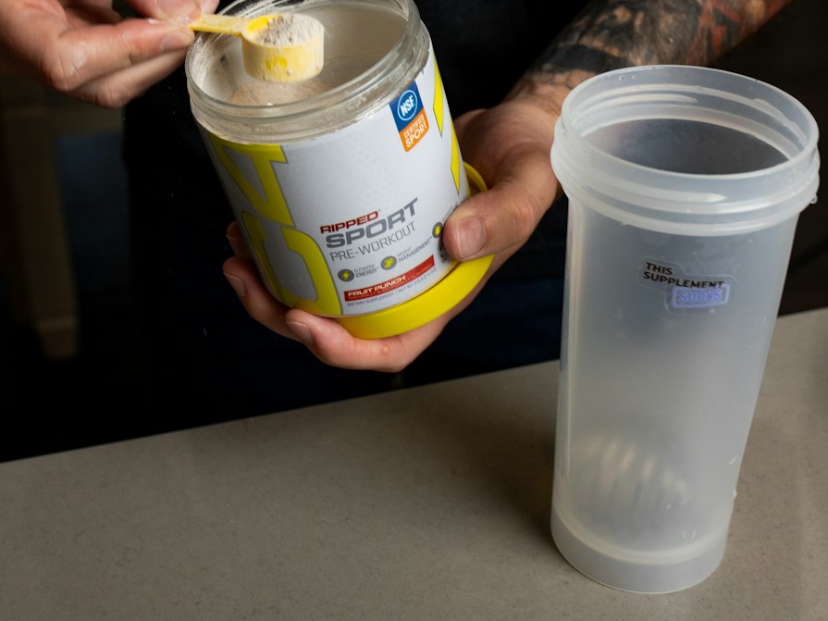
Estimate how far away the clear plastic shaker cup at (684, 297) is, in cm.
53.5
